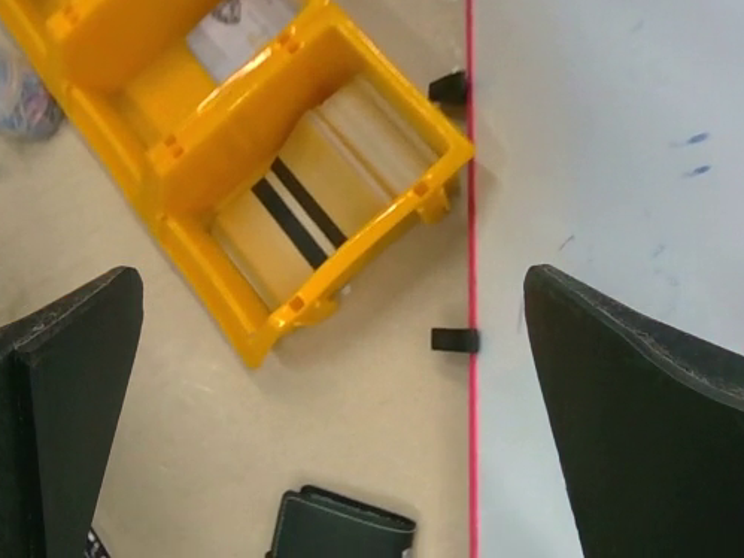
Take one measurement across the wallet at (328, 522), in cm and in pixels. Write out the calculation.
True size ≈ 8.1 cm
Edges: (278, 522), (415, 522)
Apparent size = 415 - 278 = 137 px
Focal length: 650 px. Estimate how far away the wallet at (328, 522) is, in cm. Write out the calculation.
Depth = focal length * true size / apparent size = 650 * 8.1 / 137 = 38.4 cm
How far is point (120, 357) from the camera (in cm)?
13.3
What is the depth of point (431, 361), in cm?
39.3
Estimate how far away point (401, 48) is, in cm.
43.7
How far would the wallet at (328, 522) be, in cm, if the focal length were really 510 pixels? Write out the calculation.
Depth = focal length * true size / apparent size = 510 * 8.1 / 137 = 30.2 cm
